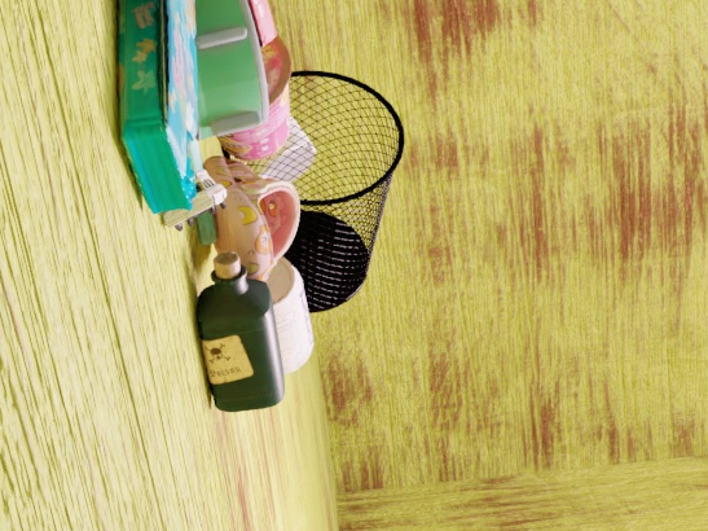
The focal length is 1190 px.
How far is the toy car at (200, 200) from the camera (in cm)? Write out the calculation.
Edge pixels: (209, 174), (165, 225)
Real span across the line of sight ~ 5.0 cm
Apparent span = sqrt((209 - 165)**2 + (225 - 174)**2) = 67 px
Depth = focal length * real span / apparent span = 1190 * 5.0 / 67 = 88.8 cm
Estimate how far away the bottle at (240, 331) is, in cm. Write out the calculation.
Edge pixels: (224, 253), (249, 410)
Real span across the line of sight ~ 12.9 cm
Apparent span = sqrt((249 - 224)**2 + (410 - 253)**2) = 159 px
Depth = focal length * real span / apparent span = 1190 * 12.9 / 159 = 96.5 cm
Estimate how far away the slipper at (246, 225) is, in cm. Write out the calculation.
Edge pixels: (250, 167), (250, 276)
Real span across the line of sight ~ 9.7 cm
Apparent span = 276 - 167 = 109 px
Depth = focal length * real span / apparent span = 1190 * 9.7 / 109 = 105.9 cm
